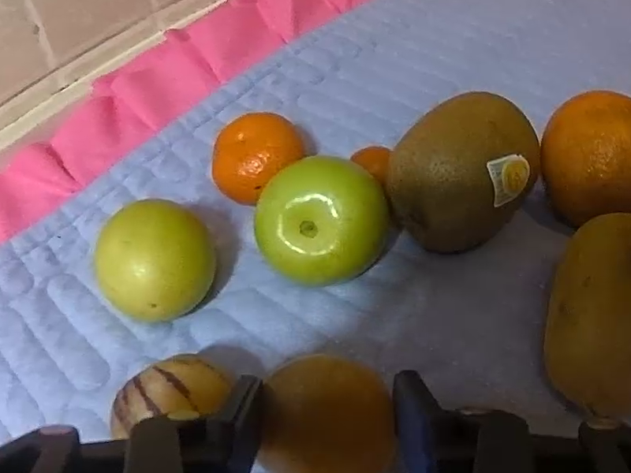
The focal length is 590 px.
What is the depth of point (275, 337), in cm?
21.0
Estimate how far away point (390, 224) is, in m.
0.24
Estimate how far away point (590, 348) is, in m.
0.16
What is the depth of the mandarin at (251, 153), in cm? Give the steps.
Actual span ≈ 4.2 cm
Edge pixels: (217, 187), (287, 119)
Span in the image = √((287 − 217)² + (187 − 119)²) = 98 px
Depth = focal length × actual span / span in the image = 590 × 4.2 / 98 = 25.3 cm
